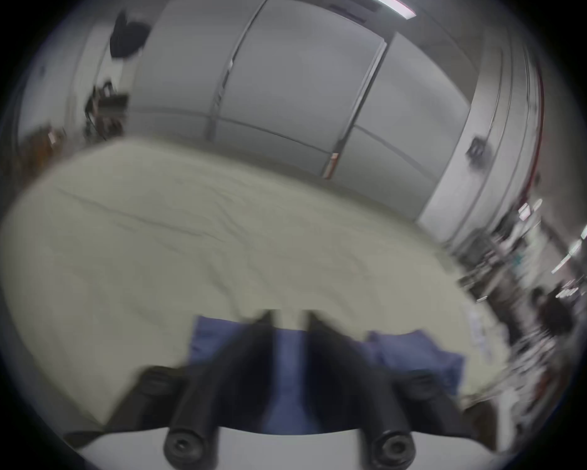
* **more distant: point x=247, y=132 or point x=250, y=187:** point x=247, y=132
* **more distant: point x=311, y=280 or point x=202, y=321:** point x=311, y=280
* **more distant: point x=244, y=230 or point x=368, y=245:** point x=368, y=245
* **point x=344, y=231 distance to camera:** 536 millimeters
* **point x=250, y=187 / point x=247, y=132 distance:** 930 millimeters
